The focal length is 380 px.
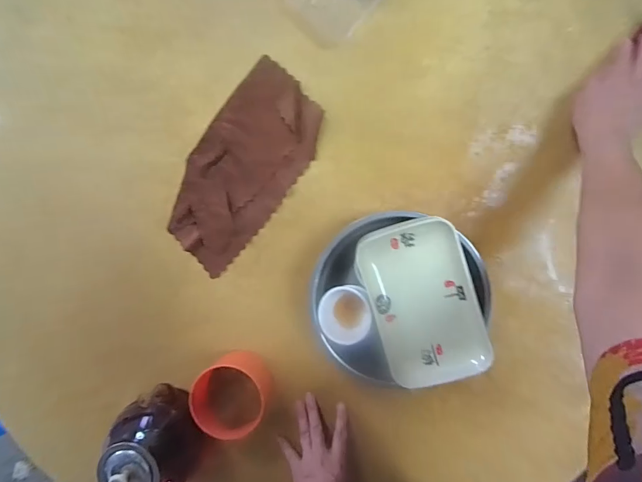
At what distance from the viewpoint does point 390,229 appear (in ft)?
1.502

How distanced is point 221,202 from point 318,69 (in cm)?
24.0

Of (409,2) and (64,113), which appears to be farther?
(64,113)

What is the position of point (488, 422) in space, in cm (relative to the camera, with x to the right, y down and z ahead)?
(24.3, 26.4, 54.6)

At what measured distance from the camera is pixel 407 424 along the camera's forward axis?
585 mm

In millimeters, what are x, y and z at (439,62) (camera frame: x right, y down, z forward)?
(171, -255, 539)

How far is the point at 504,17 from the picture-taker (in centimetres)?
53.2

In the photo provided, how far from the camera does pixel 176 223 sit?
57.0 cm

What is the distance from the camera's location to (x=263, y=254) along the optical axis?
0.568 metres

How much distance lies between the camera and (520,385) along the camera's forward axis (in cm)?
53.3

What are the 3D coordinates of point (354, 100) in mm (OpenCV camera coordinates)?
(48, -204, 545)

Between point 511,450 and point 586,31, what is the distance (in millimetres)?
584

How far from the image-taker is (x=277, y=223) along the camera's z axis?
56.5 cm

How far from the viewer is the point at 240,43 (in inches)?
22.38

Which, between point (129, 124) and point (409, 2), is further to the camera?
point (129, 124)

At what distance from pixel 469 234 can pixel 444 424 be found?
0.957 feet

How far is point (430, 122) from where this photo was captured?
0.542 m

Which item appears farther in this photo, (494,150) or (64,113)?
(64,113)

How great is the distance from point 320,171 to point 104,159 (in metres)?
0.340

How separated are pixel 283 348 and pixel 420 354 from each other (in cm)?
20.9

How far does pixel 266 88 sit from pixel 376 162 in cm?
19.1
